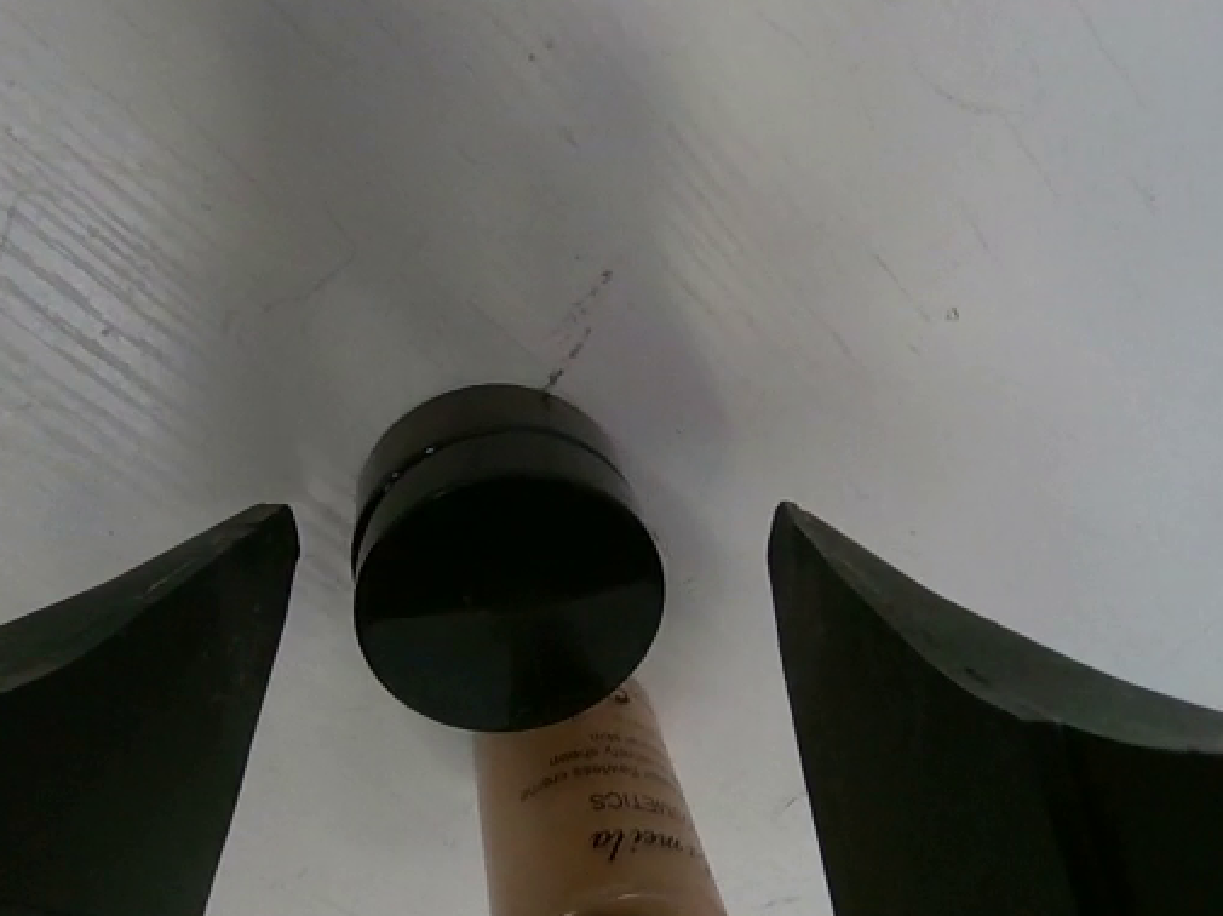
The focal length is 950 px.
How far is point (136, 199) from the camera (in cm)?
13.4
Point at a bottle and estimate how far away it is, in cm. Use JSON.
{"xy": [604, 900], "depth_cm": 13.8}
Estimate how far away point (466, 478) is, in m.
0.129
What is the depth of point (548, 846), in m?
0.149
